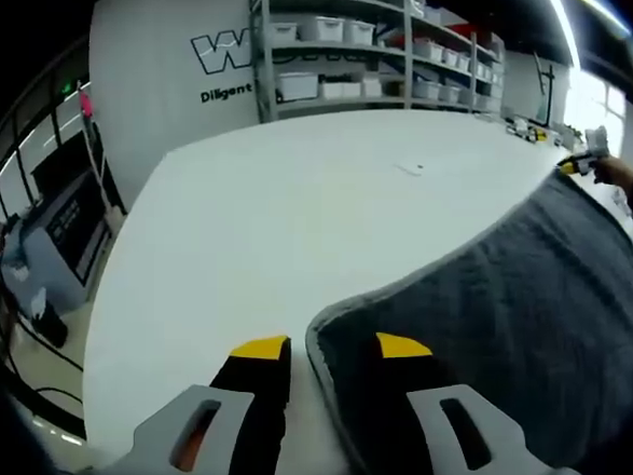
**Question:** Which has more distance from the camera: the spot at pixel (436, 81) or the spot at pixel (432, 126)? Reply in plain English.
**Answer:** I'd go with the spot at pixel (436, 81).

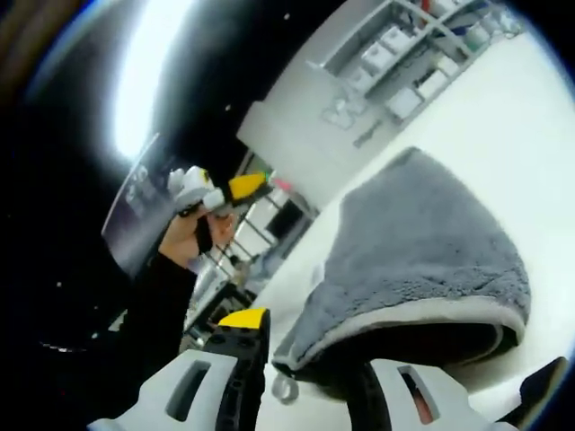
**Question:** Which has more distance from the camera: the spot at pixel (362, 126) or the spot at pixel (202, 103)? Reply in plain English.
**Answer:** I'd go with the spot at pixel (362, 126).

